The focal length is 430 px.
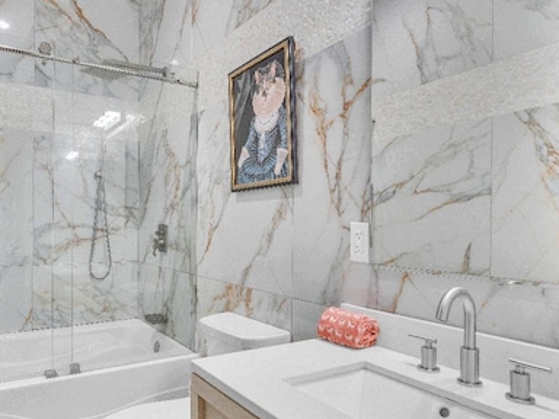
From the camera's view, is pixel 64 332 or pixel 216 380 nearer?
pixel 216 380

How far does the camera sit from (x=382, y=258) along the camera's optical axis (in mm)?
1414

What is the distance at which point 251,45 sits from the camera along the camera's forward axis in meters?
2.06

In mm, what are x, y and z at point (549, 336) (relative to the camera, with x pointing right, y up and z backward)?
(595, -288, -1056)

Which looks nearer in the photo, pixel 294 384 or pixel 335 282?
pixel 294 384

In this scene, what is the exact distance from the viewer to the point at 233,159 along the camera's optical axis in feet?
6.92

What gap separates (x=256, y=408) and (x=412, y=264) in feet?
2.23

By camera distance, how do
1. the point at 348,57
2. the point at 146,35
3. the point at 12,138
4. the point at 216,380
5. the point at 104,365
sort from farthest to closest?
1. the point at 146,35
2. the point at 12,138
3. the point at 104,365
4. the point at 348,57
5. the point at 216,380

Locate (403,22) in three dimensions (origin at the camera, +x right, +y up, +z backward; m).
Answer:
(0.36, 0.55, -1.39)

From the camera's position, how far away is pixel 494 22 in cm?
118

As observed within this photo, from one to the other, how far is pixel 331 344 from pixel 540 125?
794 millimetres

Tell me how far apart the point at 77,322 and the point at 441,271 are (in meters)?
2.07

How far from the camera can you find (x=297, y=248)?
1743 millimetres

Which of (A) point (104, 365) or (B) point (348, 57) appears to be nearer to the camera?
(B) point (348, 57)

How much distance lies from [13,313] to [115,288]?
622 mm

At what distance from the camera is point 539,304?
108 cm

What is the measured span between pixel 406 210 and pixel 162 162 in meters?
1.76

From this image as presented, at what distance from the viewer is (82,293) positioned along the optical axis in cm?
259

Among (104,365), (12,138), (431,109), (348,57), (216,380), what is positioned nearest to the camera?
(216,380)

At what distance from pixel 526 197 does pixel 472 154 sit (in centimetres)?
17

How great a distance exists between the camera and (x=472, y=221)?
121 centimetres

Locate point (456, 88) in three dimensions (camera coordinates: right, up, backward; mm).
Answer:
(464, 323, -1260)

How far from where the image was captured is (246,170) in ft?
6.63
